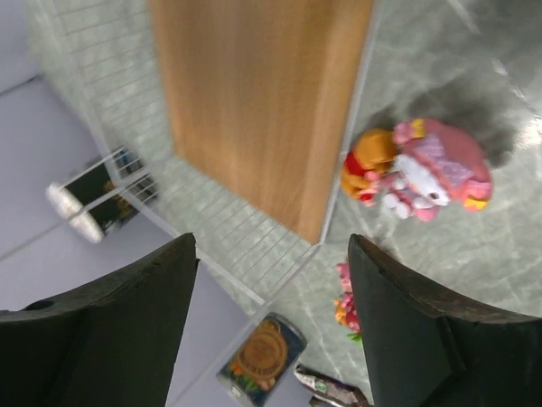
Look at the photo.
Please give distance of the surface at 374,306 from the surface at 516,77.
Around 13 centimeters.

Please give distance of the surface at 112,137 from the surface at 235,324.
Around 36 centimeters.

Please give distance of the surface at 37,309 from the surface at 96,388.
Around 2 centimeters.

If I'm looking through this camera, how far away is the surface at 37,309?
Around 8 centimeters.

